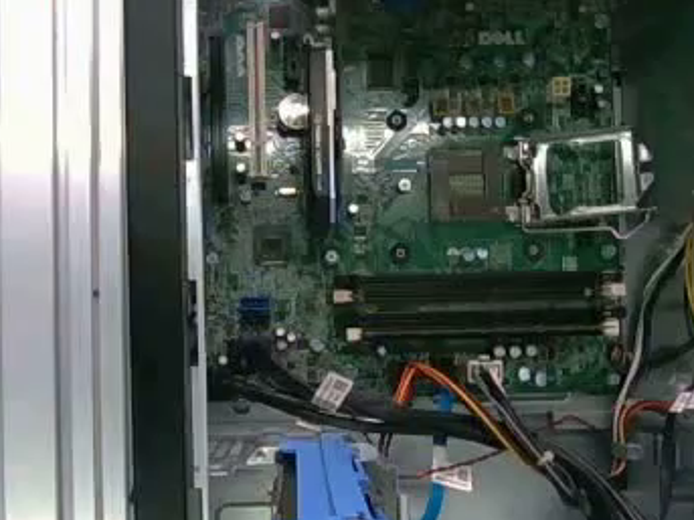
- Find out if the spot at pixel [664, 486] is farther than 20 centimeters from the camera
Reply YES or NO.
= YES.
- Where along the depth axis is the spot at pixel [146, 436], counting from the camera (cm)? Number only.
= 27.9
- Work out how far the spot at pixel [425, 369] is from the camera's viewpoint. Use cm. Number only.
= 41.5
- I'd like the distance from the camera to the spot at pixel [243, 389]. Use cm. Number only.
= 39.6
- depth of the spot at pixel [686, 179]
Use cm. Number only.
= 41.4
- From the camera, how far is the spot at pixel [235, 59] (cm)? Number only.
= 45.4
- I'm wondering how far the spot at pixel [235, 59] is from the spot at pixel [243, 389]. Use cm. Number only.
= 18.5
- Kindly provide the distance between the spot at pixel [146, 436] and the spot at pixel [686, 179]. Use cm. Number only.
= 29.2
